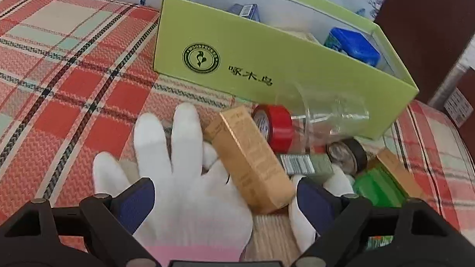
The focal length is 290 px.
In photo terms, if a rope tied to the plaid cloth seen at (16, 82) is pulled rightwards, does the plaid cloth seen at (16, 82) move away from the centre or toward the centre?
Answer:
toward the centre
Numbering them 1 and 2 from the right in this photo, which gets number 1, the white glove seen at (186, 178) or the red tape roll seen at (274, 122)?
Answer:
the red tape roll
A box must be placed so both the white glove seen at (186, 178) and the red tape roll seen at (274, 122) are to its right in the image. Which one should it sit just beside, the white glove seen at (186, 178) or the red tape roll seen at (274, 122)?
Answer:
the white glove
